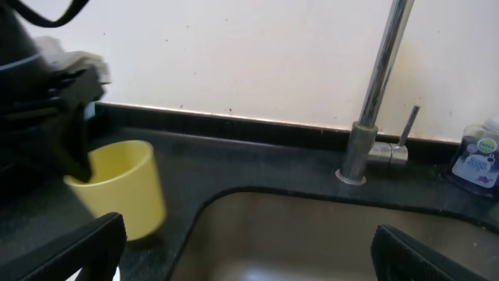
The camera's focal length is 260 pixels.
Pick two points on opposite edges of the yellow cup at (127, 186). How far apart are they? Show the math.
Actual size ≈ 9.7 cm
Edges: (96, 150), (160, 224)
Size in the image = √((160 - 96)² + (224 - 150)²) = 98 px
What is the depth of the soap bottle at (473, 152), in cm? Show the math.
Actual size ≈ 11.2 cm
Edges: (473, 124), (473, 192)
Size in the image = 192 - 124 = 68 px
Depth = focal length × actual size / size in the image = 260 × 11.2 / 68 = 42.8 cm
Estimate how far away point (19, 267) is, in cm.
6.1
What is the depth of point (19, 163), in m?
0.196
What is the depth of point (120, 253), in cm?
9.4
